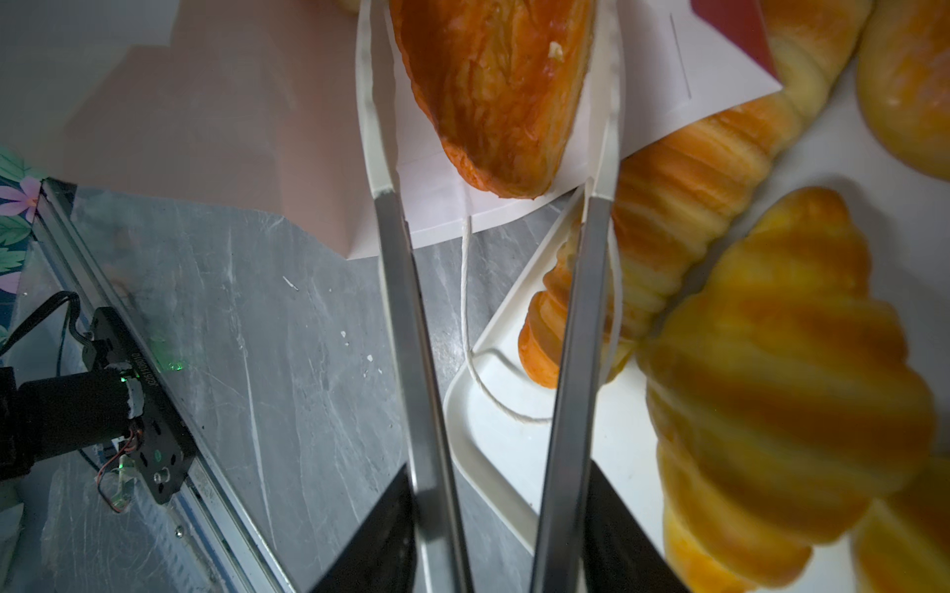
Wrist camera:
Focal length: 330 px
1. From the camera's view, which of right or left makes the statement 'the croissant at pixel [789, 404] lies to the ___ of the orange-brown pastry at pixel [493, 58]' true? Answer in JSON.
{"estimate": "right"}
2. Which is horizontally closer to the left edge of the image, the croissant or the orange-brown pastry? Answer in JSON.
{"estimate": "the orange-brown pastry"}
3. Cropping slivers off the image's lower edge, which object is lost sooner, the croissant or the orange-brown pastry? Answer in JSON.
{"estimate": "the croissant"}
